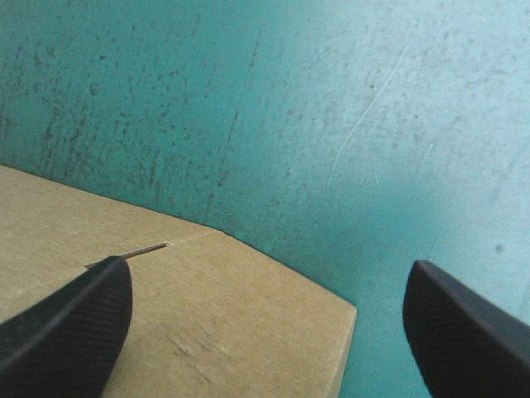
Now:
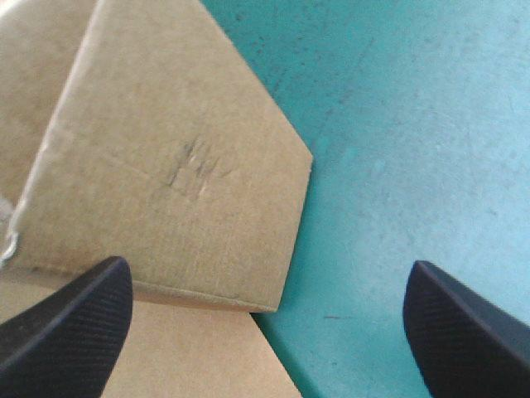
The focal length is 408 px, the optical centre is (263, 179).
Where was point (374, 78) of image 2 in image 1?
[245, 157]
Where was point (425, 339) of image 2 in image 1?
on the gripper
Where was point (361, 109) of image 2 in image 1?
[240, 192]
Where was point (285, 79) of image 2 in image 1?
[159, 164]
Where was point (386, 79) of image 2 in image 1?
[256, 157]
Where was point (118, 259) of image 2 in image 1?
on the gripper
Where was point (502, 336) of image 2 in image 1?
on the gripper
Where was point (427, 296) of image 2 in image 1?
on the gripper
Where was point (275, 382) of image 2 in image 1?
out of view
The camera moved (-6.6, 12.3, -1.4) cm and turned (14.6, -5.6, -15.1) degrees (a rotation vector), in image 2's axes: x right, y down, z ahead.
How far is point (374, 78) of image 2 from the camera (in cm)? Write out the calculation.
Match in image 1: (245, 157)
Lens distortion: small
Without the rotation = (245, 157) rotated by (-14.6, 5.6, 15.1) degrees = (277, 262)
Shift in y = 262 - 78 = 184 px
Pixels from centre = 262 - 179 = 83 px
Depth = (focal length * move down - pixels from centre * move ahead) / shift = (408 * 12.3 - 83 * (-1.4)) / 184 = (5018.4 - (-116.2)) / 184 = 5134.6 / 184 = 27.9 cm
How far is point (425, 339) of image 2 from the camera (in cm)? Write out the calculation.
Match in image 1: it moves with the camera, so can't triangulate
Depth by eye ~ 10.8 cm
